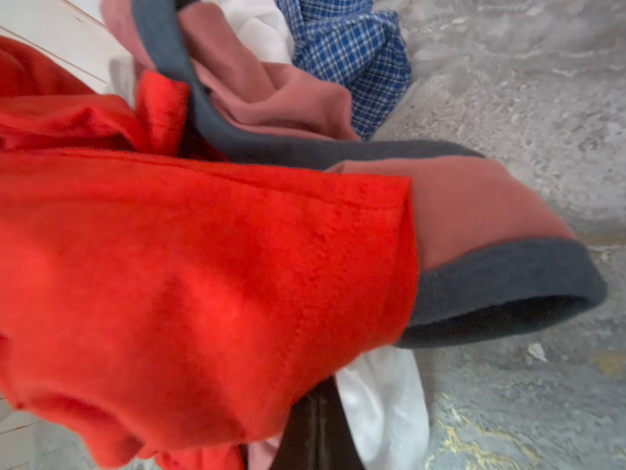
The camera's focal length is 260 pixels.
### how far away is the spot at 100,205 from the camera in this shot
7.1 centimetres

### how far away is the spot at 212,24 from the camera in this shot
9.7 centimetres

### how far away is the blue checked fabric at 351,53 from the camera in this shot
14.2 centimetres

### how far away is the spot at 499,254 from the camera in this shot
7.2 centimetres

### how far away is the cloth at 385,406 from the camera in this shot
12.9 centimetres

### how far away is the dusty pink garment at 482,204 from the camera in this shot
7.5 centimetres

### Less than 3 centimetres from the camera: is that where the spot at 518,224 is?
no

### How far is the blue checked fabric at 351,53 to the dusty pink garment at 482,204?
11.2 centimetres

